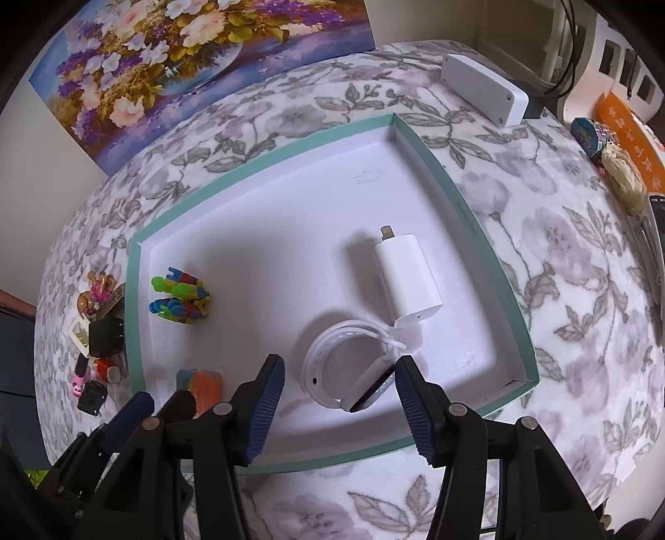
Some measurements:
(1) Determine whether the point at 289,300 is positioned farther from the camera than the point at 156,297.
A) No B) Yes
Solution: A
(2) Report the depth difference of the point at 165,214 with respect to the point at 260,476.
A) 3 cm B) 5 cm
Solution: B
(3) Estimate depth: the point at 277,271.
A) 19 cm B) 11 cm
Solution: A
(4) Checking: how far is the point at 405,232 from my camera right now?
A) 8 cm B) 18 cm
Solution: B
(5) What depth does the camera see the point at 527,246 at?
A) 32 cm B) 16 cm C) 7 cm D) 67 cm
Solution: B
